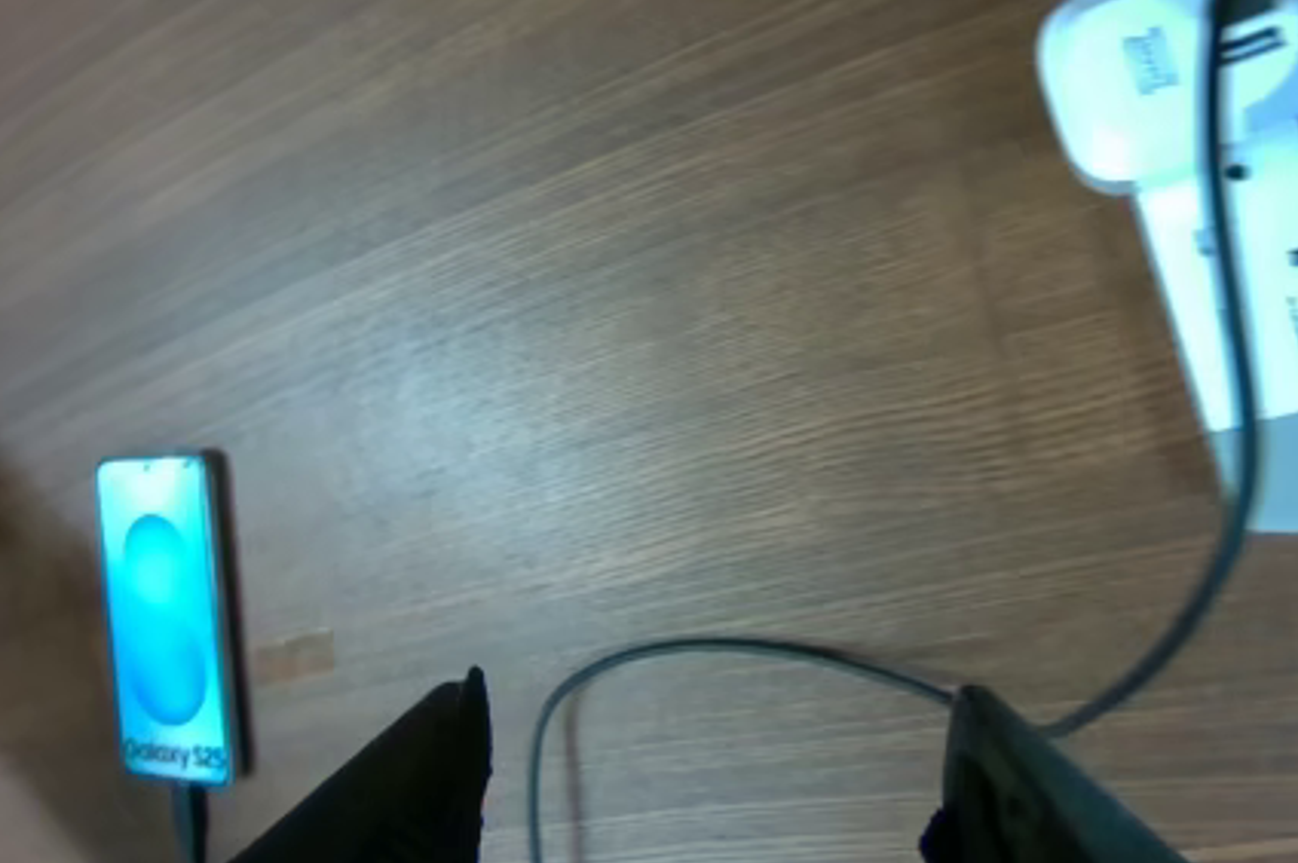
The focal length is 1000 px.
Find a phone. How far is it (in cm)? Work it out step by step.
Pixel: (163, 543)
Edges: (157, 456), (185, 782)
Size in pixels = √((185 − 157)² + (782 − 456)²) = 327 px
Actual size ≈ 14.3 cm
Depth = focal length × actual size ÷ size in pixels = 1000 × 14.3 ÷ 327 = 43.7 cm
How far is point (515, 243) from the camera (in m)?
0.371
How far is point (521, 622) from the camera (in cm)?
37.5
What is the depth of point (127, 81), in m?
0.440
